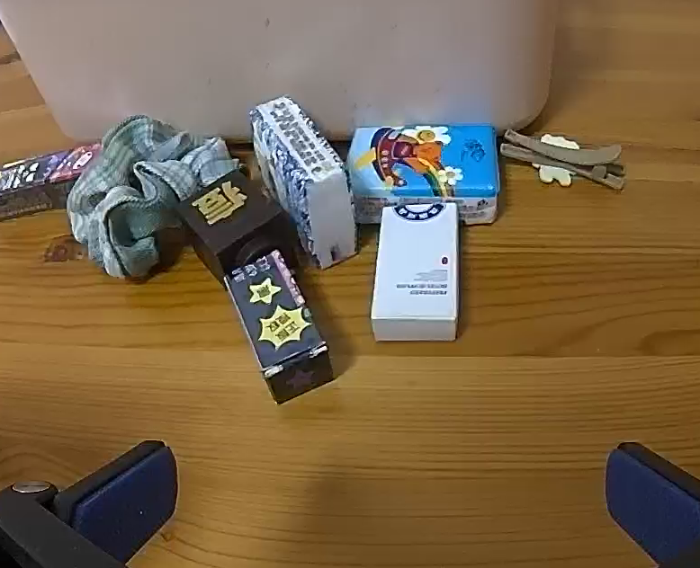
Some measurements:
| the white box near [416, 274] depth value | 10.1 inches |
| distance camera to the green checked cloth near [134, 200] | 10.6 inches |
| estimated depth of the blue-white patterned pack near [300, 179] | 10.0 inches |
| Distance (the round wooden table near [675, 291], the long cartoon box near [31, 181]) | 12.5 inches |
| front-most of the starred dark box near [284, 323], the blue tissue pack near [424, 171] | the starred dark box |
